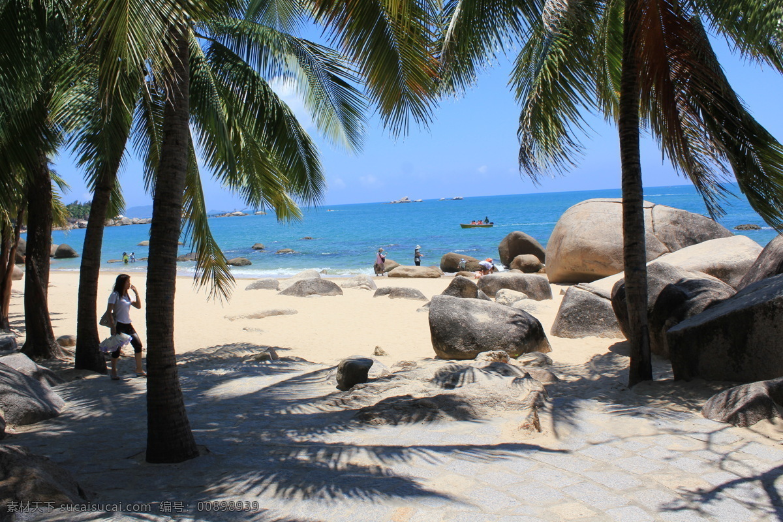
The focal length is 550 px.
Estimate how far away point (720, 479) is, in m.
3.52
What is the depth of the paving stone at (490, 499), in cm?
319.7
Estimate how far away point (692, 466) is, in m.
3.72
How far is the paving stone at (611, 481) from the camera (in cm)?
352.5
